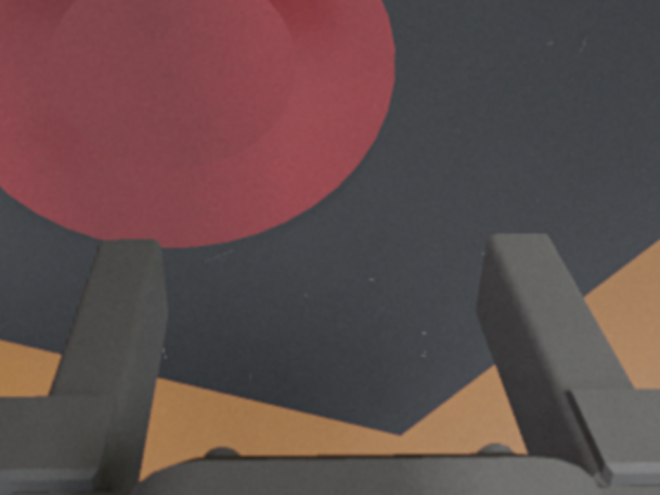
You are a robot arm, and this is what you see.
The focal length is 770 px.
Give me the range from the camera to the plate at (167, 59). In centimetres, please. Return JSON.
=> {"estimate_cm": 36.3}
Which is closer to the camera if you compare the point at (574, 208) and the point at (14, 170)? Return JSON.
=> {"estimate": "point at (14, 170)"}
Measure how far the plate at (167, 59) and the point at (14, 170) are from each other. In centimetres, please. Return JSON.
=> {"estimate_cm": 9.8}
